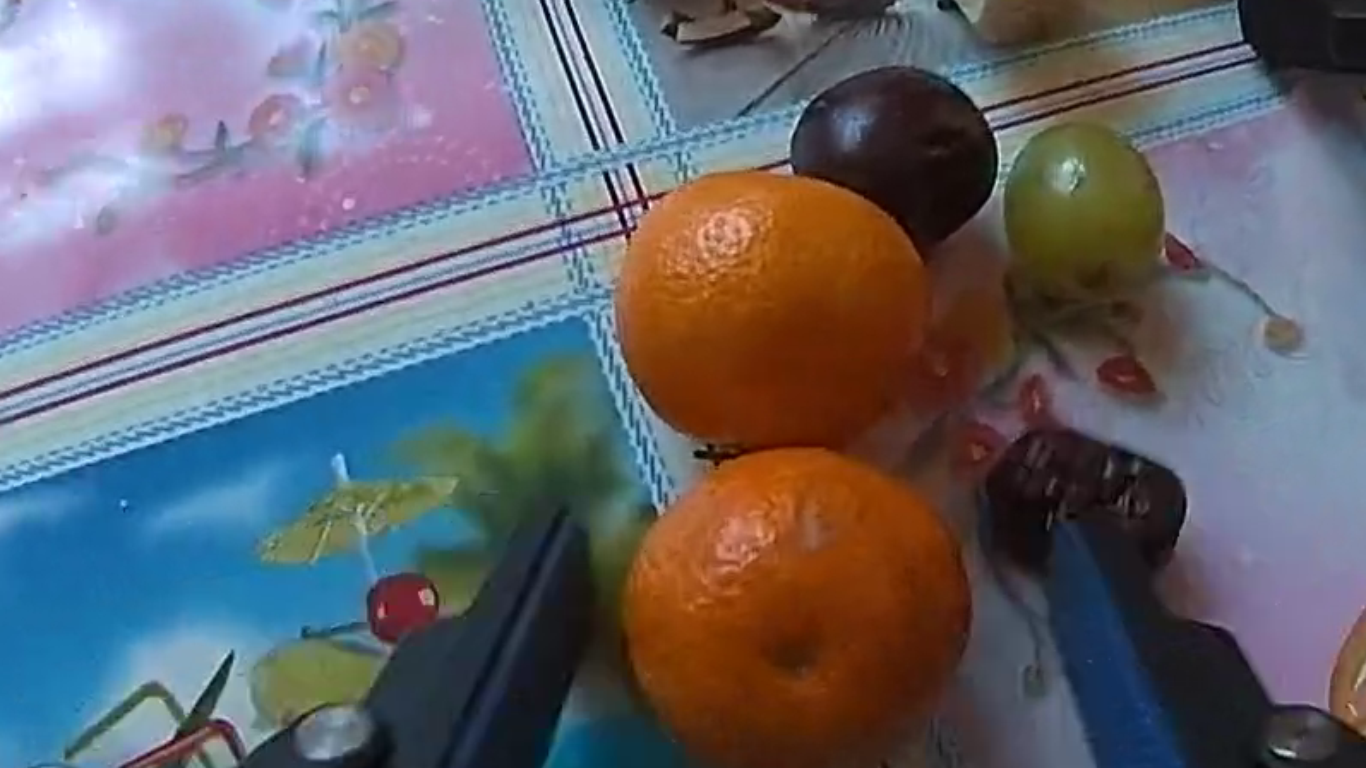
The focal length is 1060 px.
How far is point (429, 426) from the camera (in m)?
0.122
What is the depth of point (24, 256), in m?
0.118
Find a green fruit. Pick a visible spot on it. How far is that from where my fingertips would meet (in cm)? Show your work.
Where the fingertips would meet: pixel (823, 531), depth ~ 13.1 cm
Green fruit: pixel (1078, 184), depth ~ 13.6 cm
Forward = object depth - fingertip depth = 13.6 - 13.1 = 0.5 cm
Right of the fingertips ~ 3.4 cm
Down from the fingertips ~ -4.4 cm
Straight-line distance = sqrt(forward**2 + right**2 + down**2) = sqrt(0.5**2 + 3.4**2 + (-4.4)**2) = 5.6 cm
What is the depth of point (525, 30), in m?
0.152
